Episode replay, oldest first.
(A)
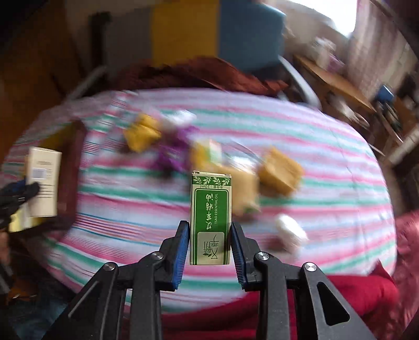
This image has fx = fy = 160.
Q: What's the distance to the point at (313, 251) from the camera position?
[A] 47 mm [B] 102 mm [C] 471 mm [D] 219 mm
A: D
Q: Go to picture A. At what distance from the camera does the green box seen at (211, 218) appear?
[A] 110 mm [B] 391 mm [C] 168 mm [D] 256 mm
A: A
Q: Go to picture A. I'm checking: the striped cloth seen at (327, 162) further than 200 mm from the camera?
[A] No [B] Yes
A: B
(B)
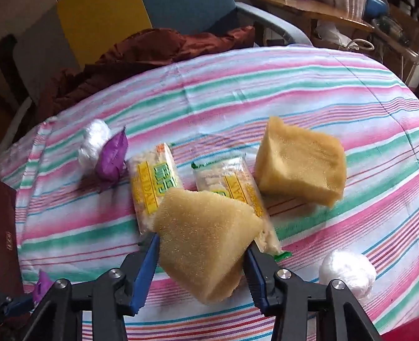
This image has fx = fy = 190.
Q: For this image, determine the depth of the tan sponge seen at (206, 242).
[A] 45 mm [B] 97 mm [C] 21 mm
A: B
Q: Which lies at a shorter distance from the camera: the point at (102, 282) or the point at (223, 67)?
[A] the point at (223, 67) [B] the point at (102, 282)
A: B
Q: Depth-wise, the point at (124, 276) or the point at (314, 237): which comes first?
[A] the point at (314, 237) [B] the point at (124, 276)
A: B
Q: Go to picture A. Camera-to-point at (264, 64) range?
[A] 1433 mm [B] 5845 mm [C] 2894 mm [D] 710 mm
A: D
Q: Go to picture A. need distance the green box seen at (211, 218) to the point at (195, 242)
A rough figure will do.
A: 20 mm.
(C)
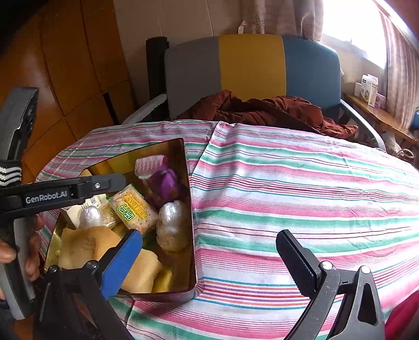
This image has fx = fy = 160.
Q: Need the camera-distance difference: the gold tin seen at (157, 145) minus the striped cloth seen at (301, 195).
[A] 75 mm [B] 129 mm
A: A
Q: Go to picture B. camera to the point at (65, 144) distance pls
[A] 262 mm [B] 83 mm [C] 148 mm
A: A
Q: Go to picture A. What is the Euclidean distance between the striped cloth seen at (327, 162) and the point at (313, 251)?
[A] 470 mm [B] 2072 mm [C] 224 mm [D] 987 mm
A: C
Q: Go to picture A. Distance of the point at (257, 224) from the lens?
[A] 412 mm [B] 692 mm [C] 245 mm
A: C
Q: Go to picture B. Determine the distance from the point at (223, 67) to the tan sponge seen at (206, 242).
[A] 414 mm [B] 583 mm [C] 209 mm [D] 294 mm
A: D
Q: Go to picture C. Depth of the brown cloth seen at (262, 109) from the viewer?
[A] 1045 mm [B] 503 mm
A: B
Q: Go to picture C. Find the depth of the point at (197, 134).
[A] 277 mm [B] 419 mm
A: B
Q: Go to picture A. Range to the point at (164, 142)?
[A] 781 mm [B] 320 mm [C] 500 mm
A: B
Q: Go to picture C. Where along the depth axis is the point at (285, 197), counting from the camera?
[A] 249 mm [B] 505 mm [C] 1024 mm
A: A
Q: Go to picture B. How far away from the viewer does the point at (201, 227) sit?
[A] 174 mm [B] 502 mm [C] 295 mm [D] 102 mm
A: D
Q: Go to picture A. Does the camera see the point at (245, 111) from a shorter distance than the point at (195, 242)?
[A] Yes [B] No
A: B
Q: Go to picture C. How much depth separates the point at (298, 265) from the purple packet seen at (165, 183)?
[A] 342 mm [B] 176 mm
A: B
